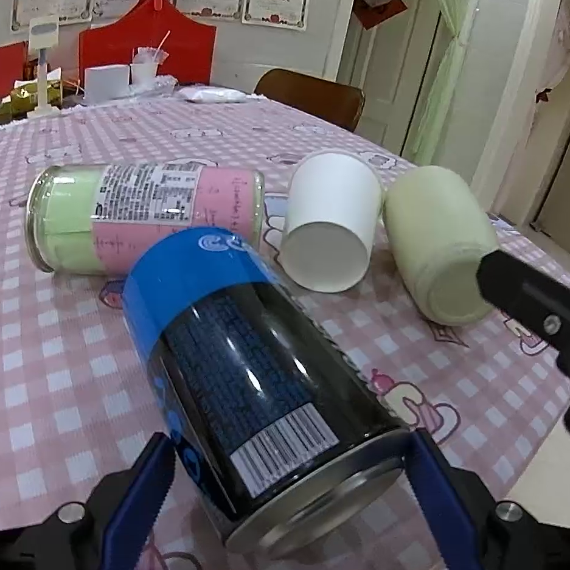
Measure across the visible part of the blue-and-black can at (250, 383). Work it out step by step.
True size ≈ 5.6 cm
Opposite edges: (177, 446), (318, 326)
Size in the image = √((318 − 177)² + (446 − 326)²) = 185 px
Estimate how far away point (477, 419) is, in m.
0.182
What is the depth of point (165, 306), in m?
0.119
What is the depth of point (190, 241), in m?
0.135
